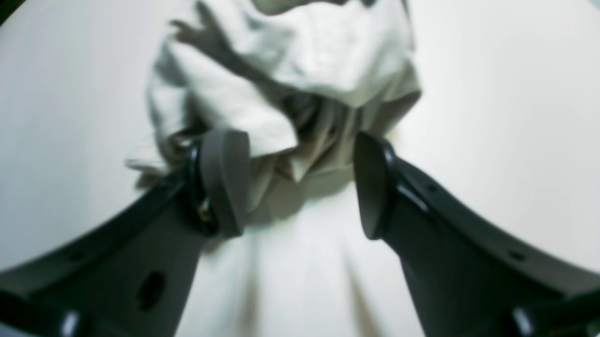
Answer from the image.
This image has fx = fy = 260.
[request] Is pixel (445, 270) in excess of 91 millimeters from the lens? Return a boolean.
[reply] false
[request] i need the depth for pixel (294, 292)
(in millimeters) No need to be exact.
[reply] 146
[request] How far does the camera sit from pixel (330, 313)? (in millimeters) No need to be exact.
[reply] 141
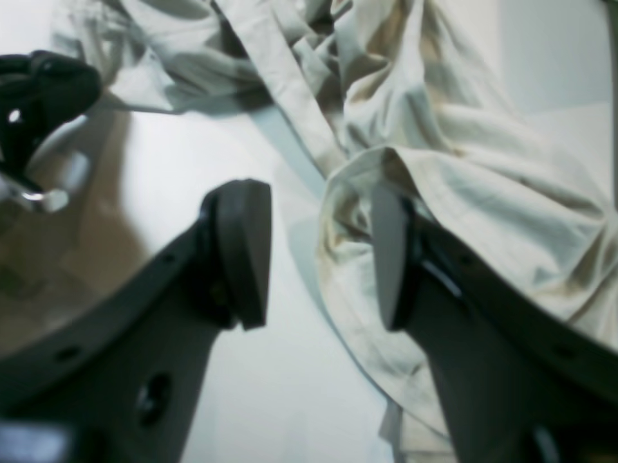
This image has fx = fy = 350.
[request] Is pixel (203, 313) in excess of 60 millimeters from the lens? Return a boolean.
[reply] true
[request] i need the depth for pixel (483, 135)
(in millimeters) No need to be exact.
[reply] 242
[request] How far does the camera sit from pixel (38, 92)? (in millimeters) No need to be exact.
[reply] 195
